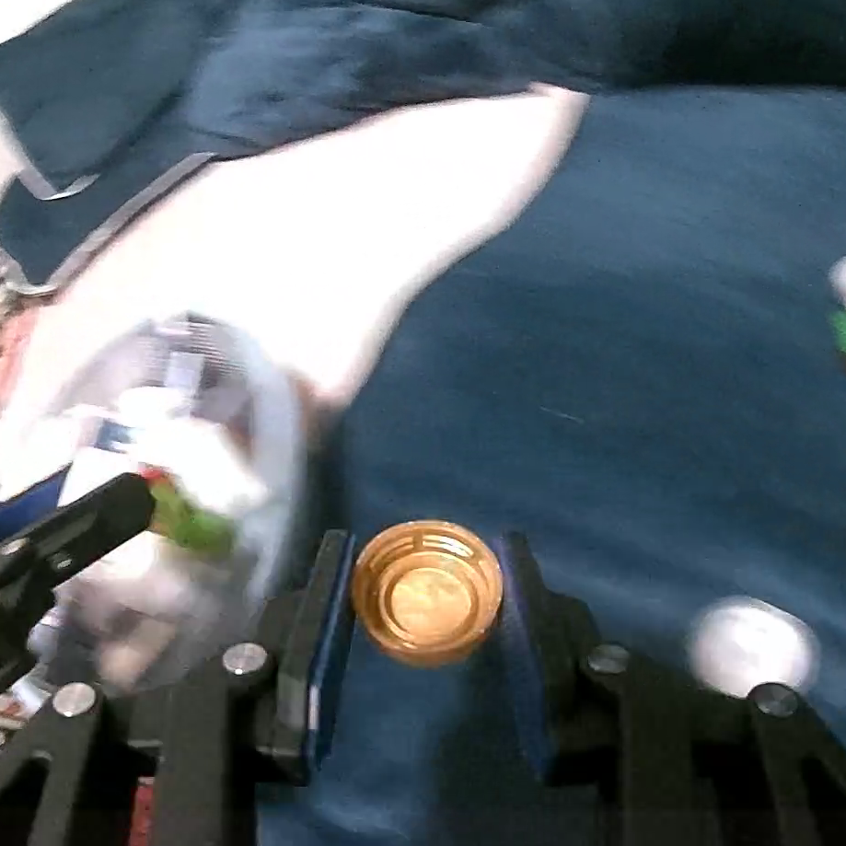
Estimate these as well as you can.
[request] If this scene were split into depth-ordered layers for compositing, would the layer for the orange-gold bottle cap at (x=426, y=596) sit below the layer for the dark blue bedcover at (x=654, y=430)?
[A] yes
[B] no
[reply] B
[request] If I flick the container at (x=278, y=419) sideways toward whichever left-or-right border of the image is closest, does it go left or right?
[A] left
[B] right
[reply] A
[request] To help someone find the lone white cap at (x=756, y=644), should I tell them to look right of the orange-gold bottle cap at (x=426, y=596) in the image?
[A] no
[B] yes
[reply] B
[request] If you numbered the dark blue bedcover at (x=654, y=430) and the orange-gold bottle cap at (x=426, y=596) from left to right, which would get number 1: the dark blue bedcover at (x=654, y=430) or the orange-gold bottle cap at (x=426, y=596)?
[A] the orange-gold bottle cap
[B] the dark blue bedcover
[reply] A
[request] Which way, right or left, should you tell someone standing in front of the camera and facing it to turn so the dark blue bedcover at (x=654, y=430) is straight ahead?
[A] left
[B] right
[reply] A
